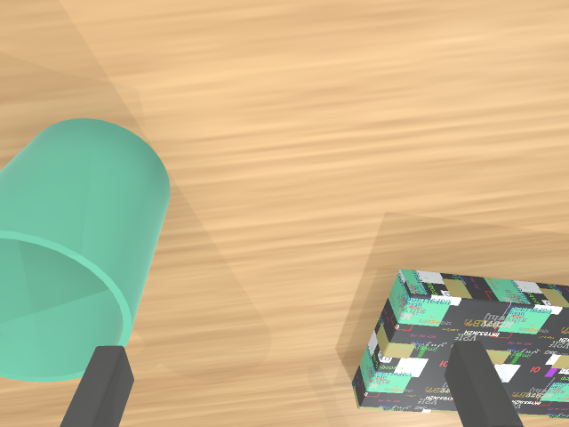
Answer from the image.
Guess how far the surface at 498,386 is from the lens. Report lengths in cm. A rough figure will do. 10 cm
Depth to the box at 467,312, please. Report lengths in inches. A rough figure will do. 11 in
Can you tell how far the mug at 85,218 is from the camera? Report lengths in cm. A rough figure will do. 15 cm
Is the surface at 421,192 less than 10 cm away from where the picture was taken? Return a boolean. false
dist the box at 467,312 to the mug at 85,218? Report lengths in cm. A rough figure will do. 23 cm
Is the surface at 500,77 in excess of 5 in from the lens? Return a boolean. true
